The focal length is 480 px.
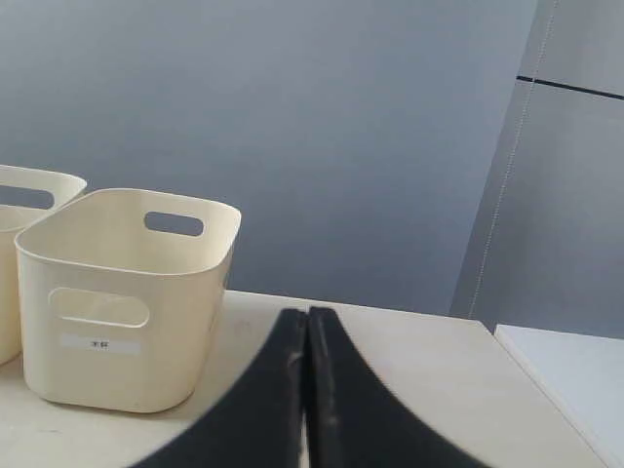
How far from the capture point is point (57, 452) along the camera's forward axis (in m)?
0.385

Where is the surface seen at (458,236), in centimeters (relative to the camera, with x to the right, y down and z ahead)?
(32.0, 4.9, 104.3)

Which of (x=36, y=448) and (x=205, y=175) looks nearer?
(x=36, y=448)

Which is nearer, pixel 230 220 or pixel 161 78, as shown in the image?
pixel 230 220

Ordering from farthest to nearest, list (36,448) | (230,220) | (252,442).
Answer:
(230,220), (36,448), (252,442)

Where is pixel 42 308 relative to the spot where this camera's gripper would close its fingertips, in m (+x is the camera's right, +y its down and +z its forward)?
(-0.219, 0.046, 0.277)

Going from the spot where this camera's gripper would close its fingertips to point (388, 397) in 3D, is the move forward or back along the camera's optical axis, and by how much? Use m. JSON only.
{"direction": "back", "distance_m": 0.041}

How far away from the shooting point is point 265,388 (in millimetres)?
80

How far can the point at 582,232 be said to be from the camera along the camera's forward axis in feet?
3.293

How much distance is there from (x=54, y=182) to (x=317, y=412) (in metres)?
0.667

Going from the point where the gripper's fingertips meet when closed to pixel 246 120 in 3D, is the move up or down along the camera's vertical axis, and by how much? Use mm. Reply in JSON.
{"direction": "up", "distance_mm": 217}

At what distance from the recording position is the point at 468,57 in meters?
0.941

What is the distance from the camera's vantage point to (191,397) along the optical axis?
47.6cm

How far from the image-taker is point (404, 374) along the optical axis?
0.574m

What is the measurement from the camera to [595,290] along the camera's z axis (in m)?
1.044

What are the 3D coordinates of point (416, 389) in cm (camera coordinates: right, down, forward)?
(12.1, 20.0, 54.9)

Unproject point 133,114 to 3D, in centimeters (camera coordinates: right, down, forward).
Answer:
(-34.4, -19.2, 93.6)

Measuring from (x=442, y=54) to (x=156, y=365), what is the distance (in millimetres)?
784

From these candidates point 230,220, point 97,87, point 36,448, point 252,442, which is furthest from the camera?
point 97,87

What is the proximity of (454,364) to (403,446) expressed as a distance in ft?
1.976

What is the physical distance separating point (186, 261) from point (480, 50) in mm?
691

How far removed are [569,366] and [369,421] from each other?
0.672 m

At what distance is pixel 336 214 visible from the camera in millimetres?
1016

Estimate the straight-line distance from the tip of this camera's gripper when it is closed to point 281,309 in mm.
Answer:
579

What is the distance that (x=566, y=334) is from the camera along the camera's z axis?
0.724 metres

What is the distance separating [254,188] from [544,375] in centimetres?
61.8
